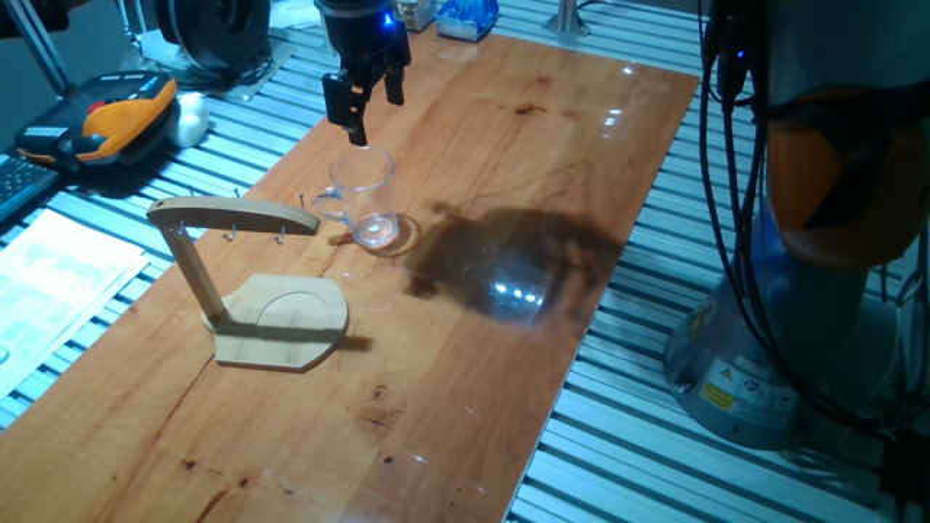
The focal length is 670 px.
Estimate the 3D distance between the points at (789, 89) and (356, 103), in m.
0.458
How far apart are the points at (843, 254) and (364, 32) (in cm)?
49.9
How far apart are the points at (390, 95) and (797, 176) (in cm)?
51.9
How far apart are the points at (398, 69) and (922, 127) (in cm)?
55.3
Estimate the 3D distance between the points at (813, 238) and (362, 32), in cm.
47.7
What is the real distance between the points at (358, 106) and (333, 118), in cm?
3.1
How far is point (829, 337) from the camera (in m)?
0.634
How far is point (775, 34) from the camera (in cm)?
47.4
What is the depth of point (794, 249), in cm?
51.6
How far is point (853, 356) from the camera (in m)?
0.650
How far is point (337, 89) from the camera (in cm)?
72.2
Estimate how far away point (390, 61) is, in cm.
78.2
